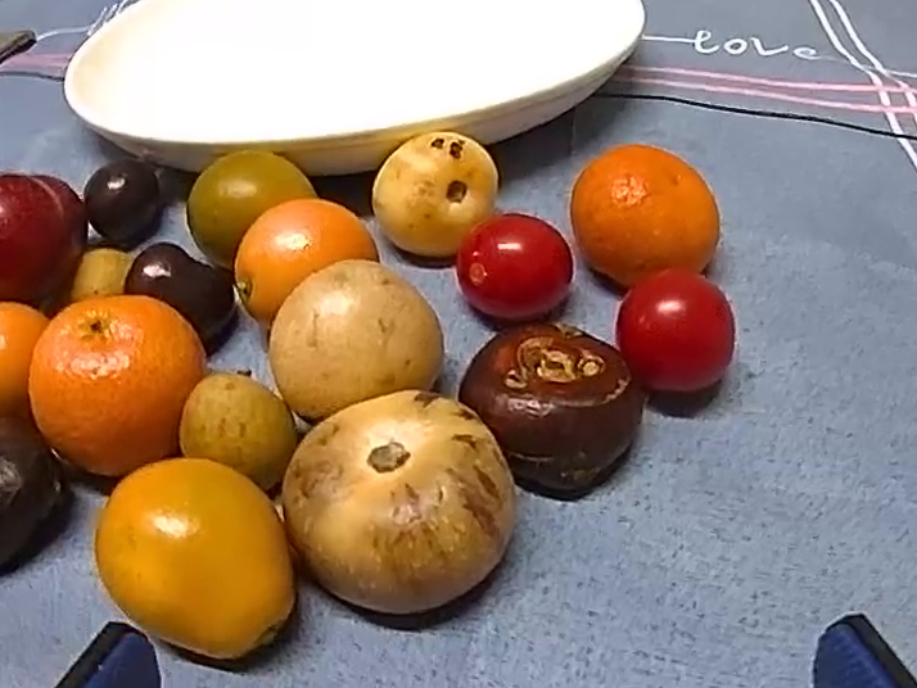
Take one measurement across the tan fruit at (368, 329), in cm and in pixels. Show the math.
Actual span ≈ 3.8 cm
Endpoints: (270, 358), (434, 310)
Apparent span = √((434 − 270)² + (358 − 310)²) = 171 px
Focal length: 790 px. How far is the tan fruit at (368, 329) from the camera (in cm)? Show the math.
Depth = focal length × actual span ÷ apparent span = 790 × 3.8 ÷ 171 = 17.6 cm
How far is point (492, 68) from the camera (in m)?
0.32
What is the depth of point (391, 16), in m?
0.37
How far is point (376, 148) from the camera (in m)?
0.24
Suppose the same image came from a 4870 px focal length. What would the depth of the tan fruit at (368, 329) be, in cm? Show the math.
Depth = focal length × actual span ÷ apparent span = 4870 × 3.8 ÷ 171 = 108.2 cm
